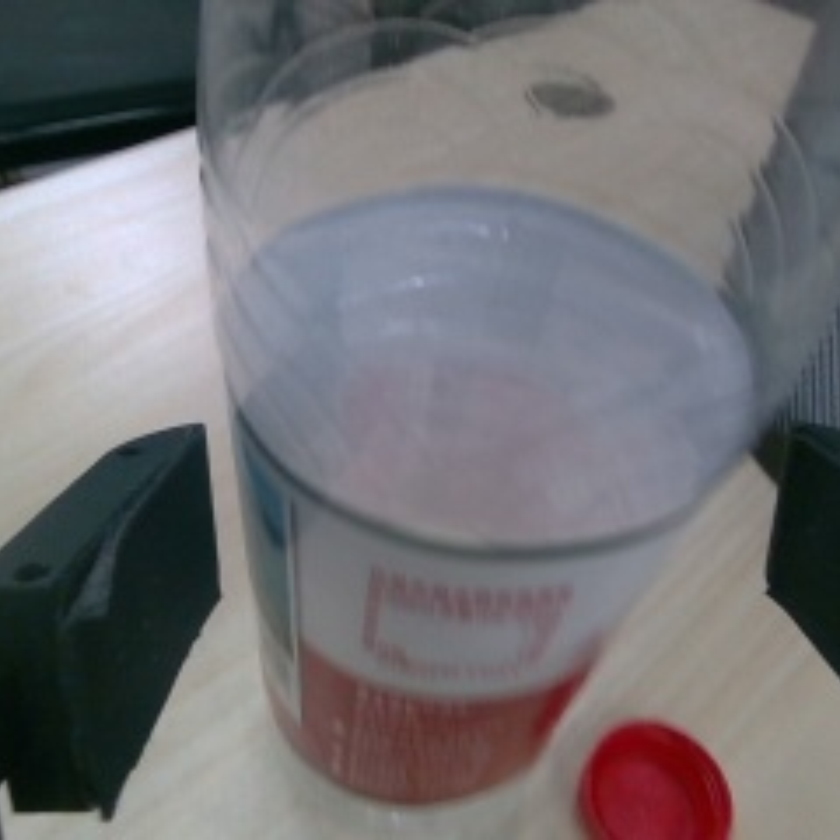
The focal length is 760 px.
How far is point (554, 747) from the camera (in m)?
0.184
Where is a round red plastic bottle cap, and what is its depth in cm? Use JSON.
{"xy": [652, 789], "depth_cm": 17.7}
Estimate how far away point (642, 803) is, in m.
0.175
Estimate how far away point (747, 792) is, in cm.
18.0
